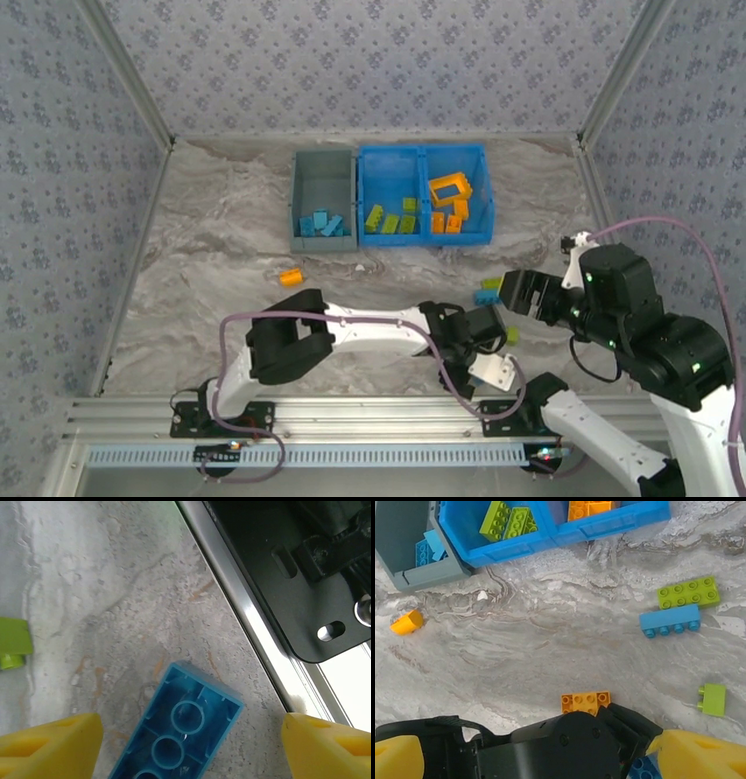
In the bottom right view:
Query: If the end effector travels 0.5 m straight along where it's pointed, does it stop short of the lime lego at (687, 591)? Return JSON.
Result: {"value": false}
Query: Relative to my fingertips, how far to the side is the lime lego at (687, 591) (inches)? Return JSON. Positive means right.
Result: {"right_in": 6.9}
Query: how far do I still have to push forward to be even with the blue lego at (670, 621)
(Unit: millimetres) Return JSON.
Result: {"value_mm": 250}
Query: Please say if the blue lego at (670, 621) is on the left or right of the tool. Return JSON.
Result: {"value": "right"}
